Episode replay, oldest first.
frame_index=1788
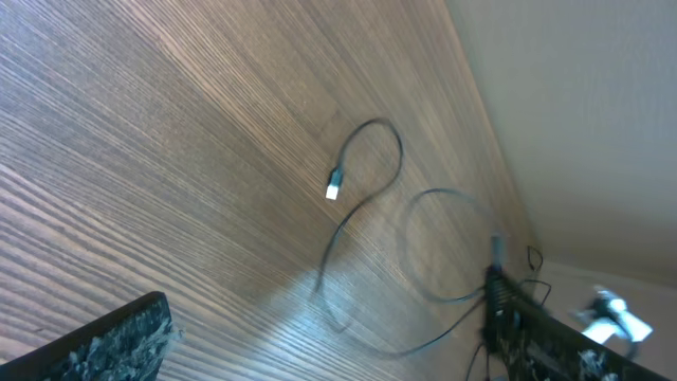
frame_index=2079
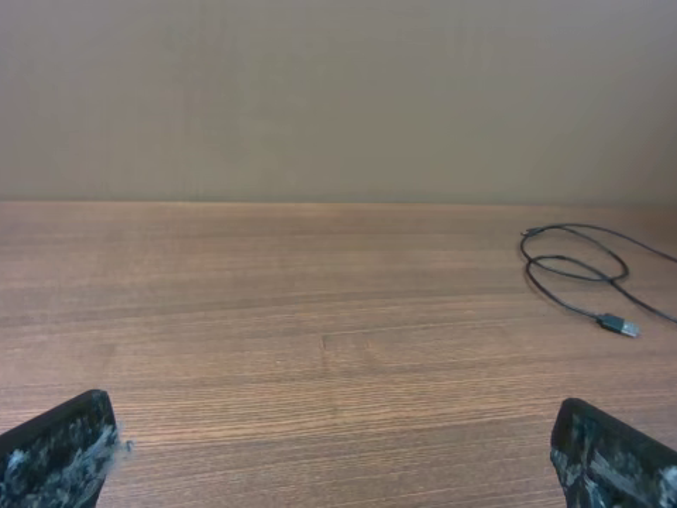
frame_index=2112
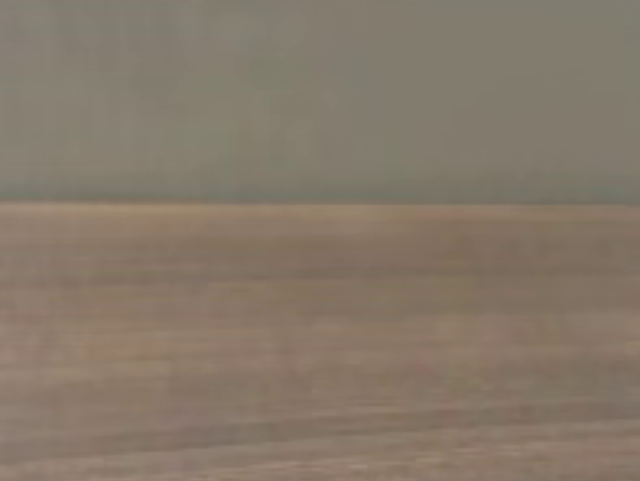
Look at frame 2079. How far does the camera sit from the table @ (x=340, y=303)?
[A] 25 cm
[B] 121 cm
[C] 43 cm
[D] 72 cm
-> C
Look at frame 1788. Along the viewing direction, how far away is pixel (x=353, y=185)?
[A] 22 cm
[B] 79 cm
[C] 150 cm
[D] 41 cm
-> D
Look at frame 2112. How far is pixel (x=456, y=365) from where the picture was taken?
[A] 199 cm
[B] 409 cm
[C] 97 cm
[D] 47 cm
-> D
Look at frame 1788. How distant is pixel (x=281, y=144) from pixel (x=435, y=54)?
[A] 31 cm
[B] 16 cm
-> A
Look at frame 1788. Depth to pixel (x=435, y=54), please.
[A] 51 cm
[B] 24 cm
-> A
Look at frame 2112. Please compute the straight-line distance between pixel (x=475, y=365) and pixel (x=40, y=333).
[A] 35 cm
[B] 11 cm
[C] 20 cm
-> C
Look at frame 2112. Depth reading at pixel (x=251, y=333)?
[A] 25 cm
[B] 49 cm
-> B
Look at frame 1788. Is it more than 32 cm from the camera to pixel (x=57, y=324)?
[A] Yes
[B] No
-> B
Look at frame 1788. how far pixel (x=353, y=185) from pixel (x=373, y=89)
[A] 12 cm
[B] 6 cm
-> A
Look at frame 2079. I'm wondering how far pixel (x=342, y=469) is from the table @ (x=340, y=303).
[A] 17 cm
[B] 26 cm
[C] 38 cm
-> A
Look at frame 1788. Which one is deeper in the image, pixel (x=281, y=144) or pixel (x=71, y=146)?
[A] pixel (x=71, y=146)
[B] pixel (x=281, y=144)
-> B
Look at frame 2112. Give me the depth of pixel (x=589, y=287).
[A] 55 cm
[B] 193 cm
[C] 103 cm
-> A
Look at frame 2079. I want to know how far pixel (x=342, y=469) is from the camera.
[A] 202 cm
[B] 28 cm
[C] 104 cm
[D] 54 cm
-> B
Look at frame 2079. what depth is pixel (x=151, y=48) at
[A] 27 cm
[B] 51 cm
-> B
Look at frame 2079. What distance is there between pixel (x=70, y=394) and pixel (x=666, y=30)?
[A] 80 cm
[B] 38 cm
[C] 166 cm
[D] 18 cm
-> A
